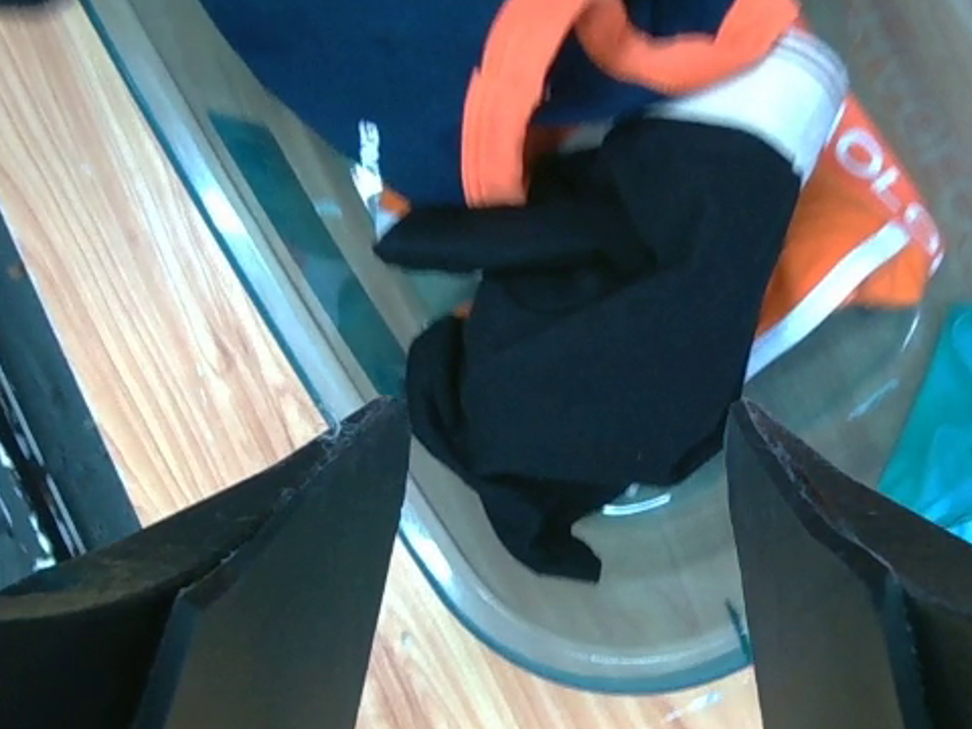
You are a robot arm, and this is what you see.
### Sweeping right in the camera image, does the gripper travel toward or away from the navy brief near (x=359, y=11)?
away from

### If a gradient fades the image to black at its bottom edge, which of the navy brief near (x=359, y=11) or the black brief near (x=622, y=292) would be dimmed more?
the black brief

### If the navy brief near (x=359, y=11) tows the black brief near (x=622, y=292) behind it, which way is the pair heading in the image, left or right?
left

